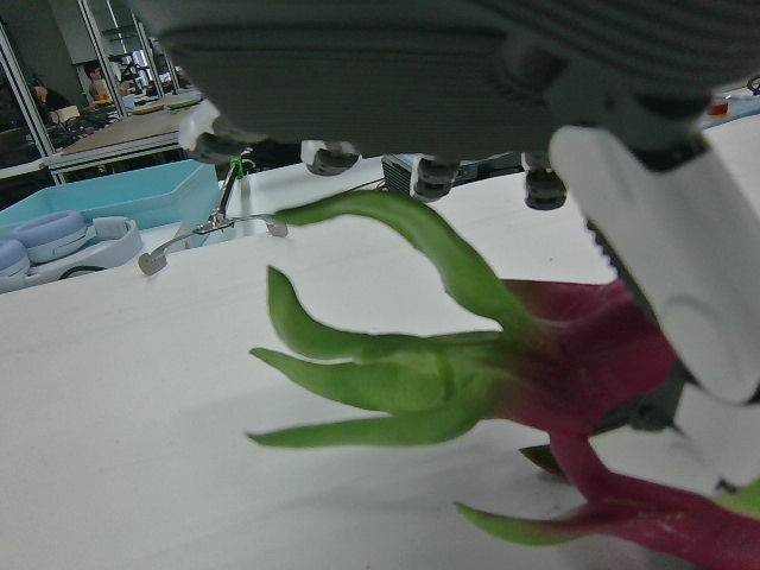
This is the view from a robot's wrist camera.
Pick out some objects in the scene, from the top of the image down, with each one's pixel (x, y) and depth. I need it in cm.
1. light blue plastic bin: [184, 191], 81.2 cm
2. purple and white headphones: [50, 247], 70.0 cm
3. red dragon fruit: [559, 358], 16.0 cm

